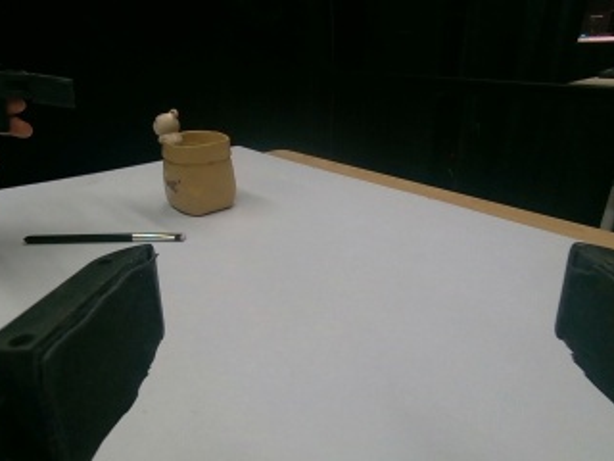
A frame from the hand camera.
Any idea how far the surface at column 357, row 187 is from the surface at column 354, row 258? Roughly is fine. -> 200 millimetres
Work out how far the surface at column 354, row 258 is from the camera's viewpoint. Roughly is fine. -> 363 millimetres
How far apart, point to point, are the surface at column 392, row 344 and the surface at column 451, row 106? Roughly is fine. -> 1641 millimetres
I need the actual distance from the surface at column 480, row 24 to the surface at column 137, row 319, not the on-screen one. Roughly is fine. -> 2041 millimetres
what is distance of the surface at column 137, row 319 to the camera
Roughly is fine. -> 80 millimetres
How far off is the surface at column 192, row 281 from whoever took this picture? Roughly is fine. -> 332 millimetres
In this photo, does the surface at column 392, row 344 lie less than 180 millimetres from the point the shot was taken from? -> no
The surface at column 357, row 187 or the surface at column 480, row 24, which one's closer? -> the surface at column 357, row 187
